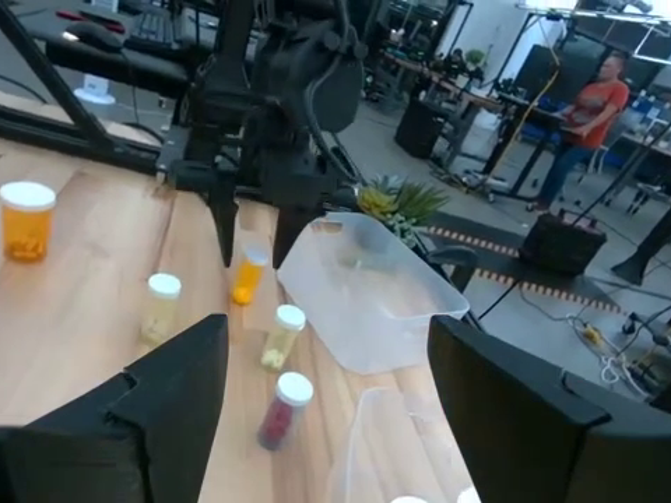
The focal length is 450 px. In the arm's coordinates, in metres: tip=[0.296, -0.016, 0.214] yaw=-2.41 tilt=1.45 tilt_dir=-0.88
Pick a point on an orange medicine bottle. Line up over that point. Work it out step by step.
Orange medicine bottle: at (25, 196)
Where the gripper would land: below the picture
Gap right in the picture ≈ -0.215 m
Gap up in the picture ≈ 0.292 m
Picture right, in the arm's axes = (cos(yaw), sin(yaw)) = (cos(-2.41), sin(-2.41)) = (-0.744, -0.668)
Picture up, in the arm's axes = (-sin(yaw), cos(yaw)) = (0.668, -0.744)
Move = gap right · picture right + gap up · picture up = -0.215 · (-0.744, -0.668) + 0.292 · (0.668, -0.744) = (0.355, -0.074) m
New position = tip + move = (0.296, -0.016) + (0.355, -0.074) = (0.651, -0.090) m
Distance to move = √(0.355² + (-0.074)²) = 0.363 m
Already lined up (within 0.02 m)? 0.363 ≥ 0.02, so no
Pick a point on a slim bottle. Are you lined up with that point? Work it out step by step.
Slim bottle: at (290, 315)
Where the gripper would land: below the picture
Gap right in the picture ≈ 0.038 m
Gap up in the picture ≈ 0.234 m
Picture right, in the arm's axes = (cos(yaw), sin(yaw)) = (cos(-2.41), sin(-2.41)) = (-0.744, -0.668)
Picture up, in the arm's axes = (-sin(yaw), cos(yaw)) = (0.668, -0.744)
Move = gap right · picture right + gap up · picture up = 0.038 · (-0.744, -0.668) + 0.234 · (0.668, -0.744) = (0.128, -0.199) m
New position = tip + move = (0.296, -0.016) + (0.128, -0.199) = (0.424, -0.215) m
Distance to move = √(0.128² + (-0.199)²) = 0.237 m
Lined up (within 0.02 m)? 0.237 ≥ 0.02, so no
